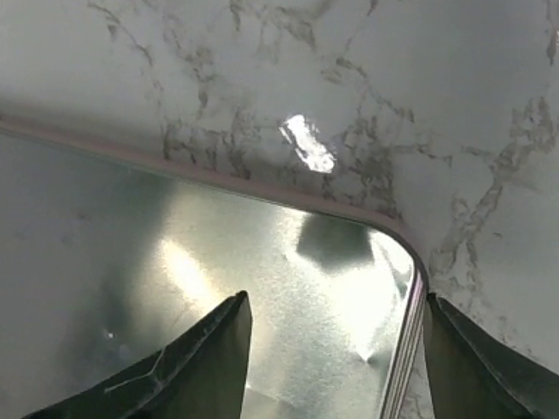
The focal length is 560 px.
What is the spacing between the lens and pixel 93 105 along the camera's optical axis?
183mm

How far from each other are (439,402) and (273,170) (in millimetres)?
82

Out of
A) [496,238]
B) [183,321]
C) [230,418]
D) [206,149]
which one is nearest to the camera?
[230,418]

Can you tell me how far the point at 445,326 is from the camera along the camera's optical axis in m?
0.114

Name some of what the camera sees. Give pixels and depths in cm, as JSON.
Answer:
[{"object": "upturned silver metal lid", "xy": [102, 259], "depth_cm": 20.4}]

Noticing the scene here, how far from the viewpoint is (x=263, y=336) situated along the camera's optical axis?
19.3 centimetres

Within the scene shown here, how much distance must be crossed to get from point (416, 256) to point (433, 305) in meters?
0.033

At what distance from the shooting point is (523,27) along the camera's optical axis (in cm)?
13.3

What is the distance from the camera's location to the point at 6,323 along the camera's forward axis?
234 millimetres

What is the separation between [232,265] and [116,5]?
0.085m

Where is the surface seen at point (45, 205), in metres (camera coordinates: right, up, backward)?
(-0.081, 0.001, -0.204)

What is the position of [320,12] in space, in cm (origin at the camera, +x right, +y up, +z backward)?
(1.1, 5.2, -14.9)

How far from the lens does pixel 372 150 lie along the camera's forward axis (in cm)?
15.7

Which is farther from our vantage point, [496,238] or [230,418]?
[496,238]

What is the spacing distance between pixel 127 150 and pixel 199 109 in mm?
30

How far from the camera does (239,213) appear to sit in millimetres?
179

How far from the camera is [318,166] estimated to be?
164mm

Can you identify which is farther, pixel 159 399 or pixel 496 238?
pixel 496 238
